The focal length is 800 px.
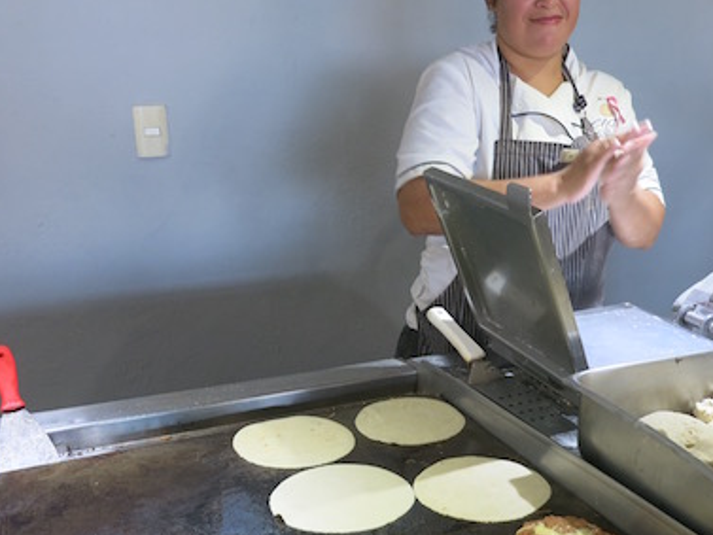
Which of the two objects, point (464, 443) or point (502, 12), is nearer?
point (464, 443)

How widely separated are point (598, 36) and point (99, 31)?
1.67 meters

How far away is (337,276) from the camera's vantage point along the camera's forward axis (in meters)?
2.66

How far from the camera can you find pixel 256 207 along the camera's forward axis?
2.51 m

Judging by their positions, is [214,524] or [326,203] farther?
[326,203]

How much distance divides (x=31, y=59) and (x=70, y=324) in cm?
74

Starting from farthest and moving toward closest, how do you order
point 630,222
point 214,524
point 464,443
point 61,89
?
1. point 61,89
2. point 630,222
3. point 464,443
4. point 214,524

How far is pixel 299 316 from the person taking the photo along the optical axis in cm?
266

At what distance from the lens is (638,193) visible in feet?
6.02

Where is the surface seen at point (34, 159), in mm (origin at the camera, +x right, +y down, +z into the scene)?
(-868, -290, 2259)

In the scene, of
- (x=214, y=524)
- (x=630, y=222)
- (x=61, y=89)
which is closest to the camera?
(x=214, y=524)

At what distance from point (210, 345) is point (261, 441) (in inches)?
47.9

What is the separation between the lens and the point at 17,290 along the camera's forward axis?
91.4 inches

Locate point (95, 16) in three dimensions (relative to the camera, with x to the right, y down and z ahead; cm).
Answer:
(-69, -67, 223)

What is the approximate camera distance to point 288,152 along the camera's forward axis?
8.22 feet

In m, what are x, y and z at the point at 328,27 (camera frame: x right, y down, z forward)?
(-0.08, -0.72, 2.46)

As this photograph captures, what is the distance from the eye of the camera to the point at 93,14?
7.29 ft

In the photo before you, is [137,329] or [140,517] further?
[137,329]

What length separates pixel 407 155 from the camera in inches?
71.5

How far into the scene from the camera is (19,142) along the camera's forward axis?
7.34 ft

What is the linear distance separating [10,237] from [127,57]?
0.59 metres

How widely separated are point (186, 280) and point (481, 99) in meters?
1.11

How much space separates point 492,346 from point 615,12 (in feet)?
5.79
